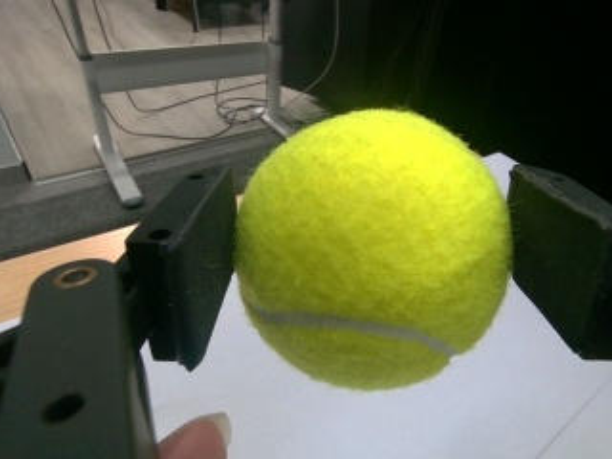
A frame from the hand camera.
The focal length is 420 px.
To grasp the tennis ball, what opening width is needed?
around 5.5cm
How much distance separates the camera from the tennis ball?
around 6.8cm
